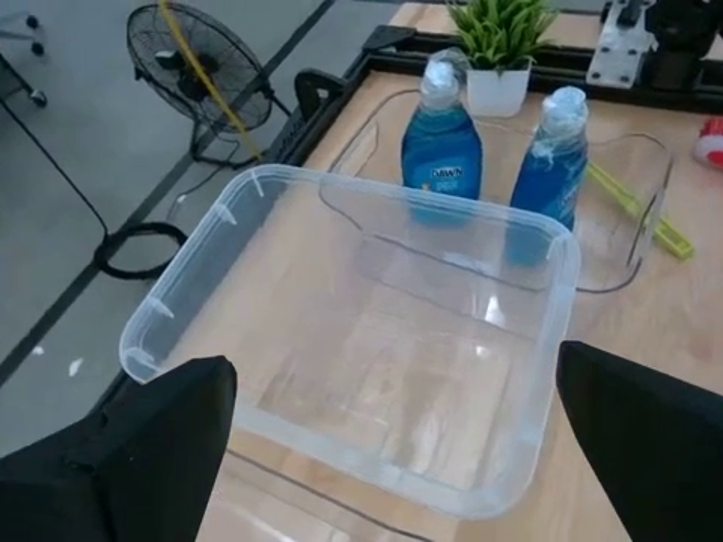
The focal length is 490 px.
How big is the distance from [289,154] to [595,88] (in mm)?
366

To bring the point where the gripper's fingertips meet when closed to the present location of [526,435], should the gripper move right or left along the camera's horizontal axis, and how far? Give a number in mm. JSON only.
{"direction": "right", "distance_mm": 73}

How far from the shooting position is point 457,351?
1.391ft

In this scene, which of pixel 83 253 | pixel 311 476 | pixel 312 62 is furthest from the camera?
pixel 312 62

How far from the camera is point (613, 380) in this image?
0.285ft

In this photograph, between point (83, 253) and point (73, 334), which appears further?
point (83, 253)

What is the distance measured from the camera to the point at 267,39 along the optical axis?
248.9 cm

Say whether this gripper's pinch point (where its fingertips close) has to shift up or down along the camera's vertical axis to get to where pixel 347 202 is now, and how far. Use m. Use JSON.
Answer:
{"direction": "up", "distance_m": 0.073}

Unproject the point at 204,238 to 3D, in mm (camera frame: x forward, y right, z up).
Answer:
(351, -114, 23)

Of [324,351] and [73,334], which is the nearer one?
[324,351]

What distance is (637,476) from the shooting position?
0.082 meters

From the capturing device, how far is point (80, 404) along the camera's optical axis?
1.424 m

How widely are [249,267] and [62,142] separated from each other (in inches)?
90.09

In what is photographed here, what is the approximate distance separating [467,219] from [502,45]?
0.901 feet

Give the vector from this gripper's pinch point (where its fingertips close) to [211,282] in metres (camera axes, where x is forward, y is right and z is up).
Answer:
(0.249, -0.118, 0.012)

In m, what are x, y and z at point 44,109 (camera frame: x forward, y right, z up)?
(2.503, -1.669, 0.851)

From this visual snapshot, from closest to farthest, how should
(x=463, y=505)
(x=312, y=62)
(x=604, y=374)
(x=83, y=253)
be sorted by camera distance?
1. (x=604, y=374)
2. (x=463, y=505)
3. (x=83, y=253)
4. (x=312, y=62)

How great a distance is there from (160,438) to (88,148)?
2.548 metres

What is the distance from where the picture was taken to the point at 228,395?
0.099m

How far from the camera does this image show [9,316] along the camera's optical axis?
1.686 meters

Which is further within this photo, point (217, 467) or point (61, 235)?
point (61, 235)

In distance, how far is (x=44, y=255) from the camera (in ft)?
6.037

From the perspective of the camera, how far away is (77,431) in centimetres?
6.7

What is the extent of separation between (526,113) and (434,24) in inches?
8.90

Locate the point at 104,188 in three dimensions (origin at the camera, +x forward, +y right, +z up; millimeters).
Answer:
(2011, -1079, 344)

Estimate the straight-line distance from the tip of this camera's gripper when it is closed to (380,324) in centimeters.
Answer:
34.3

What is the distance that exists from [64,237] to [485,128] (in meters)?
1.855
